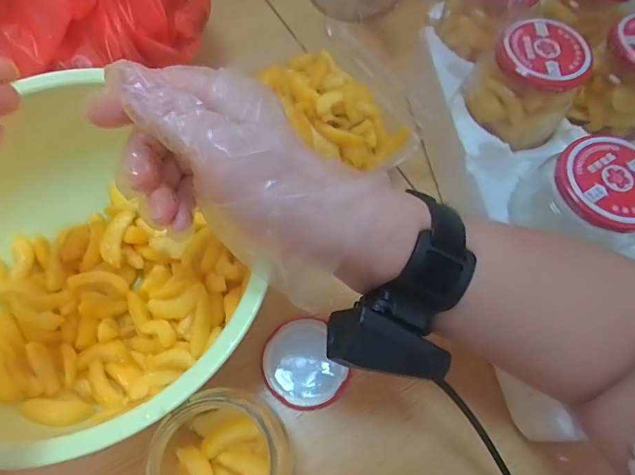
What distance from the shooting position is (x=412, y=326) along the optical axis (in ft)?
0.811

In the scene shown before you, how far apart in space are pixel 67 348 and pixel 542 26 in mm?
450

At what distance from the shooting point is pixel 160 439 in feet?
0.776

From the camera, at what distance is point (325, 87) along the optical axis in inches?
16.34

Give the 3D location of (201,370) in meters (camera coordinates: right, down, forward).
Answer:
(-0.062, 0.071, 0.233)

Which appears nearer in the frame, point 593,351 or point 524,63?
point 593,351

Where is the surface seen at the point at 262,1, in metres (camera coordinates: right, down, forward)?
(-0.069, -0.295, 0.551)

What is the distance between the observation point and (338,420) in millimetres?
343

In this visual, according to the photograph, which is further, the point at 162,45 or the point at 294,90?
the point at 294,90

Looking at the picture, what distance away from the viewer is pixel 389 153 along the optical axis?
399 mm

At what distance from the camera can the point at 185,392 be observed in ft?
0.749

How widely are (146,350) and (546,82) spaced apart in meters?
0.366

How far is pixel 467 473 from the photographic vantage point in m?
0.324

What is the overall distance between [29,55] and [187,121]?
0.770 ft

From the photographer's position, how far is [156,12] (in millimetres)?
361

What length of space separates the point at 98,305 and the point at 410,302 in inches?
9.74

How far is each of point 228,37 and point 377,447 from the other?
473 millimetres

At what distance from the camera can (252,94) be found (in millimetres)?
214

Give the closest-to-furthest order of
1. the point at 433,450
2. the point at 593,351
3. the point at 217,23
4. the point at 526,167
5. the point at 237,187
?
1. the point at 237,187
2. the point at 593,351
3. the point at 433,450
4. the point at 526,167
5. the point at 217,23

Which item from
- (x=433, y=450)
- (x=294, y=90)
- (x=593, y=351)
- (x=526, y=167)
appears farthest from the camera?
(x=294, y=90)

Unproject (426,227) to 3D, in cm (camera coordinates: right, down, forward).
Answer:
(5.8, -0.5, 23.6)

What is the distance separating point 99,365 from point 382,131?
301 mm
